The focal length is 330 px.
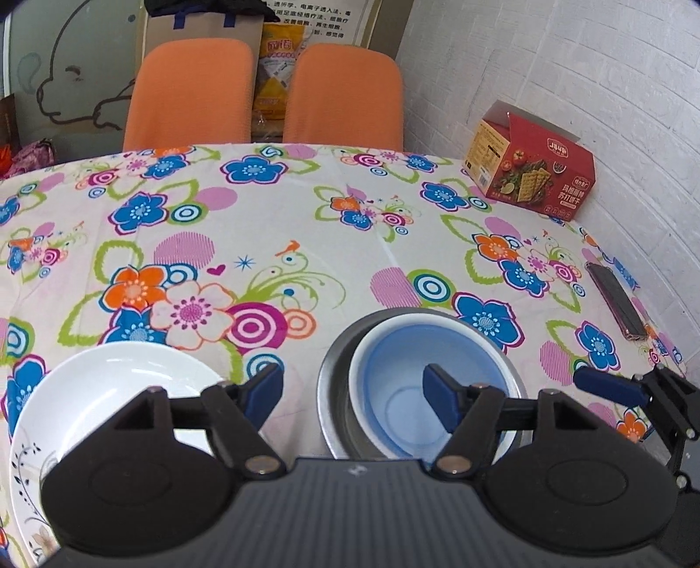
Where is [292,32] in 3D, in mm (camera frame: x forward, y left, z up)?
(936, 268, 990)

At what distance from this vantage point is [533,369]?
0.278 m

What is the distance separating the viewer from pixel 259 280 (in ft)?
0.910

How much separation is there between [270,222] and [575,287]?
1.373ft

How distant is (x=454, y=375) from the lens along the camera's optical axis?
22.8cm

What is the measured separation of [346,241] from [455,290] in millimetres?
125

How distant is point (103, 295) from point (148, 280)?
47 millimetres

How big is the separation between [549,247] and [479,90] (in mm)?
601

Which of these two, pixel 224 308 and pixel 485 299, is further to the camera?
pixel 485 299

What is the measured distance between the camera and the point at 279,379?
130mm

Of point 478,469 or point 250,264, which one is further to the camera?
point 250,264

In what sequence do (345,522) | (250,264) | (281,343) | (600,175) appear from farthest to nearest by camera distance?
(600,175)
(250,264)
(281,343)
(345,522)

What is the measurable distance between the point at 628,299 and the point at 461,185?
35.4cm

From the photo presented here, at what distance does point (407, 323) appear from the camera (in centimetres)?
21.6

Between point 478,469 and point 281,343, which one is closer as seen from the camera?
point 478,469

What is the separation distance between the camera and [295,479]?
0.178 ft

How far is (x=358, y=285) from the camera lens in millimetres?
302

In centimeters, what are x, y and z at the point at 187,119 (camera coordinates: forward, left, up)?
(68.6, 46.4, 45.7)

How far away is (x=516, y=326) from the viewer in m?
0.314

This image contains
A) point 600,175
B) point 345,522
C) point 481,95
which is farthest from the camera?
point 481,95

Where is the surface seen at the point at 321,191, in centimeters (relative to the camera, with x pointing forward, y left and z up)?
(40.2, 5.2, 12.8)

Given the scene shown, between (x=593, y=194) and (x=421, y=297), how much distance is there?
506mm

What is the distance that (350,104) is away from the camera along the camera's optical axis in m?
0.850
